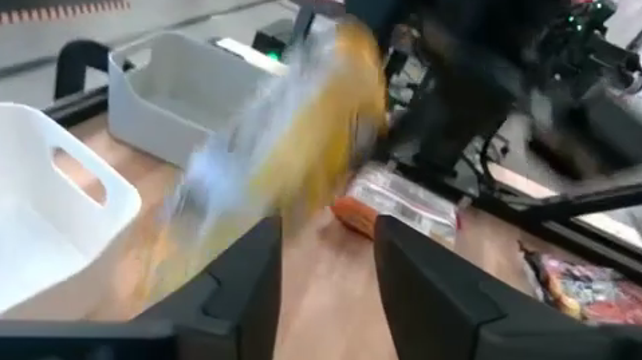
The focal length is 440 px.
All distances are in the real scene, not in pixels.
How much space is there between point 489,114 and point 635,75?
57.22 inches

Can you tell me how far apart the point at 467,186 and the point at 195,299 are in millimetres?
553

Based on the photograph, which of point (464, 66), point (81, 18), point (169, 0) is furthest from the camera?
point (169, 0)

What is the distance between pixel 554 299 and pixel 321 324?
0.253 meters

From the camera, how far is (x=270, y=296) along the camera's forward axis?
0.078 meters

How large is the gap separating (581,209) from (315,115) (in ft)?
1.795

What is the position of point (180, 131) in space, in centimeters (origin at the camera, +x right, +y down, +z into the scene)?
(-13.3, -4.6, 40.1)

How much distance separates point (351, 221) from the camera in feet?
1.445

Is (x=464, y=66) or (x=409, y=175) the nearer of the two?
(x=464, y=66)

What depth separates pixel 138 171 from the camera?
15.73 inches

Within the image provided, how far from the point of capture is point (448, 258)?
83 mm

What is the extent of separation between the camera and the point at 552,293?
0.451 meters

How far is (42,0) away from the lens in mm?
2678

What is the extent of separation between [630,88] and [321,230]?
51.90 inches

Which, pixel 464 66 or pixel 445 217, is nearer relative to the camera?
pixel 464 66

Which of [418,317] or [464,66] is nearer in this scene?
[418,317]

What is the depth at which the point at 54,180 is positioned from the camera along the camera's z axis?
0.290 meters

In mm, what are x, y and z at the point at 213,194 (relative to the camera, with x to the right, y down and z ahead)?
(-34, 5, 135)

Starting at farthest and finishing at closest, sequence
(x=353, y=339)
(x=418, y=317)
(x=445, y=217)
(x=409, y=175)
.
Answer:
(x=409, y=175) > (x=445, y=217) > (x=353, y=339) > (x=418, y=317)

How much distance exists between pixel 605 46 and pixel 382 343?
4.908 ft

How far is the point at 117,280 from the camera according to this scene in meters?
0.301

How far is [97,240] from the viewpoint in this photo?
11.30 inches

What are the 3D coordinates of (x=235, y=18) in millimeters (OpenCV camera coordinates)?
(-760, -1433, 3735)
